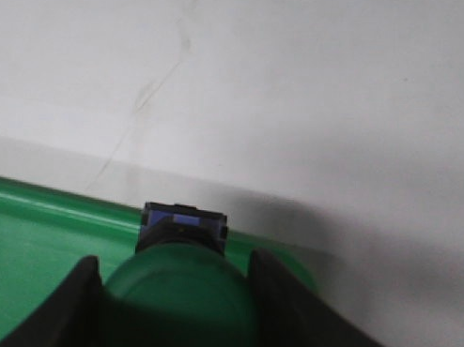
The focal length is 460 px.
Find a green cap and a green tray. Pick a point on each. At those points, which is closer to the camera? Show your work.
Green cap: at (177, 324), depth ≈ 9.3 cm
Green tray: at (15, 202), depth ≈ 25.2 cm
Compare the depths: 9.3 < 25.2
Closer: green cap
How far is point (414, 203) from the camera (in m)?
0.254
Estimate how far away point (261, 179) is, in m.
0.262
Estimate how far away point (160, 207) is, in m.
0.133
